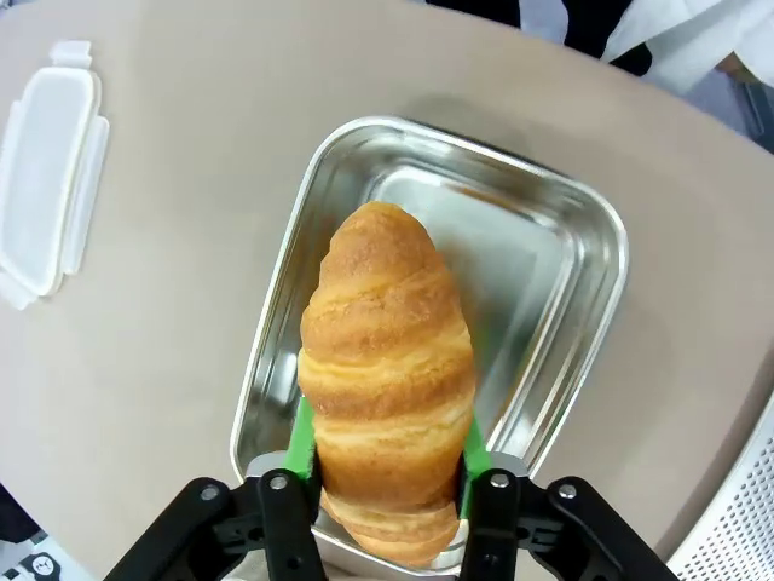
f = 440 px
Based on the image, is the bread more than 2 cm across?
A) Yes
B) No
A)
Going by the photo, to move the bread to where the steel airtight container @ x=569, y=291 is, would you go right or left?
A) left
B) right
B)
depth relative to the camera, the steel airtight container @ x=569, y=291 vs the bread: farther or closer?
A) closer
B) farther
B)
